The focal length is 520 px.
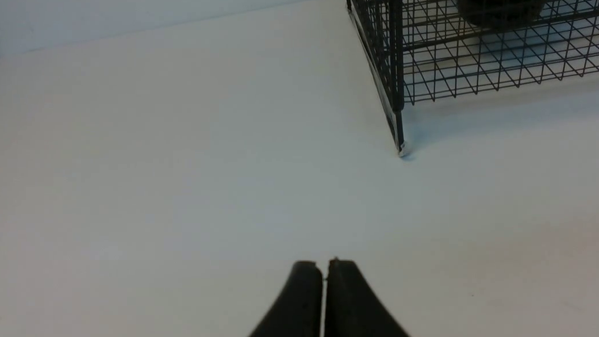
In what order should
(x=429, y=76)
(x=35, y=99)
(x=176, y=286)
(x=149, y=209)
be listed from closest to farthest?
(x=176, y=286), (x=149, y=209), (x=429, y=76), (x=35, y=99)

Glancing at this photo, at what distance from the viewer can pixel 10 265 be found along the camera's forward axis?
1.138 ft

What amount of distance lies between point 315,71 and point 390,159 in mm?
140

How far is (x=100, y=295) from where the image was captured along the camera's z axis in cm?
31.7

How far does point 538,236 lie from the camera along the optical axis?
11.58 inches

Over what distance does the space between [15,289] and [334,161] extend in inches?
8.75

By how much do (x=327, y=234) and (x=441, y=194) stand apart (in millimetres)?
78

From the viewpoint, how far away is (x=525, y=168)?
0.34m

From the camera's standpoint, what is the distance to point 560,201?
31.1 cm

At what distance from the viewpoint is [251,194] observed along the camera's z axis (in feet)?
1.18

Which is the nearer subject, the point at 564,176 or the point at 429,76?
the point at 564,176

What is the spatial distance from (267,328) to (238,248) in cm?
24.4

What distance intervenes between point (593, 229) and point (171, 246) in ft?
0.83

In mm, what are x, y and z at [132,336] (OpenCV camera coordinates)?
(-92, 93, 291)

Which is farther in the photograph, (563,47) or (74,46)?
(74,46)

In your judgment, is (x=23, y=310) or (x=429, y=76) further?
(x=429, y=76)

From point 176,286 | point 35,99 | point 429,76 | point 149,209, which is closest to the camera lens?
point 176,286

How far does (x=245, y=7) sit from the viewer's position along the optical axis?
0.57 metres

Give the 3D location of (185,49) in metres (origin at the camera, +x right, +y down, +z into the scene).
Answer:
(-0.115, -0.121, 0.533)

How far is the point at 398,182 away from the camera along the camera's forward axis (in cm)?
34.5

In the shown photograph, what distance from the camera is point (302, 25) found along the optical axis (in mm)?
533

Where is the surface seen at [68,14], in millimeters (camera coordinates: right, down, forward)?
(-243, -163, 556)

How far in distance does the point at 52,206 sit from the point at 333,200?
20.7 cm
